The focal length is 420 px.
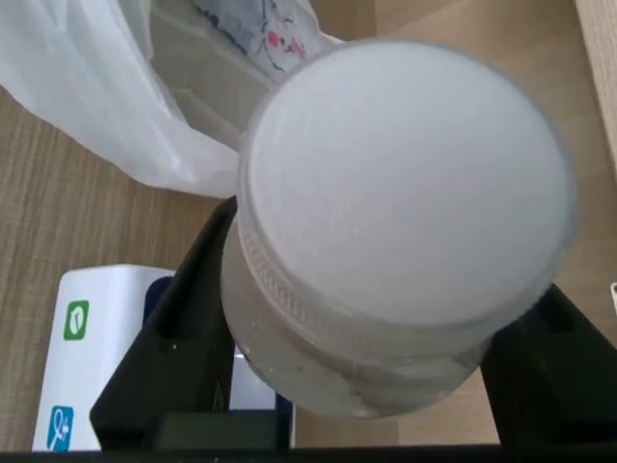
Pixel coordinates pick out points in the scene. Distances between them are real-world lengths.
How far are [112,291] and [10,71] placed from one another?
10.2 cm

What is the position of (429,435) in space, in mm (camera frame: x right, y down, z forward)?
(94, 158, 325)

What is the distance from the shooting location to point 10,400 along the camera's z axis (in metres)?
0.18

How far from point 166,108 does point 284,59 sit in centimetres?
20.8

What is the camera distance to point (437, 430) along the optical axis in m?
0.32

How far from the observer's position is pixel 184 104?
0.945ft

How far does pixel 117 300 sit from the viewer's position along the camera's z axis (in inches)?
7.20

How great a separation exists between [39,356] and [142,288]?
62mm

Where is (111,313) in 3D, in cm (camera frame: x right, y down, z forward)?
(-8.6, 3.5, 18.2)

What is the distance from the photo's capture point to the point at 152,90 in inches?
7.70

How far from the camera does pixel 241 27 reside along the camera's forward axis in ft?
1.12

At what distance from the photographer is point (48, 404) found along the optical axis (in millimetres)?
186

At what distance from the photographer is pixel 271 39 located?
1.187ft

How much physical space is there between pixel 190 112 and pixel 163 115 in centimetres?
10.0

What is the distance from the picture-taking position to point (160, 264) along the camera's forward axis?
0.25 metres

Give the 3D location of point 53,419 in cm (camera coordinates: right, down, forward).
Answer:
(-11.1, 8.2, 18.1)
